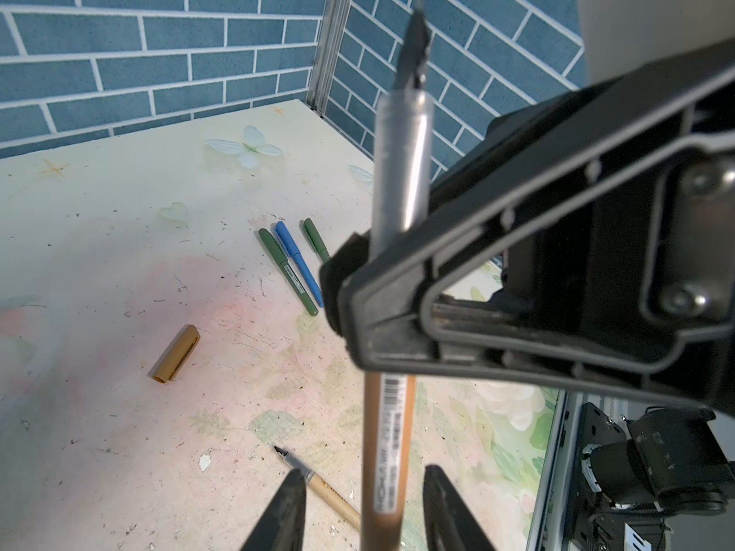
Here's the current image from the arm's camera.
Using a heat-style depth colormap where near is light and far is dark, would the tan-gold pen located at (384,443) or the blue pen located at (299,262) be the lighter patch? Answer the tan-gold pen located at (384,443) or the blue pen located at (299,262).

The tan-gold pen

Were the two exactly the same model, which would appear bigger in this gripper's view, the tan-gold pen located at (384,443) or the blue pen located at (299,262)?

The tan-gold pen

